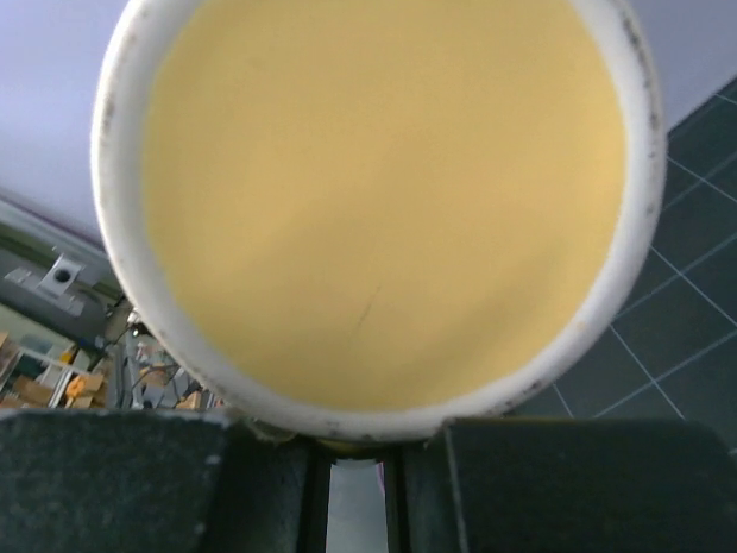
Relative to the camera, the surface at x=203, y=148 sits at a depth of 7.3 cm.
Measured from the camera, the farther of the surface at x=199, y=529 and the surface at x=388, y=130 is the surface at x=388, y=130.
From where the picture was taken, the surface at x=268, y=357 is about 7.6 cm away.
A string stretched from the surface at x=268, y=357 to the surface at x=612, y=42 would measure 7.4 cm.
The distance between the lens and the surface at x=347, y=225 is 7.6 cm.
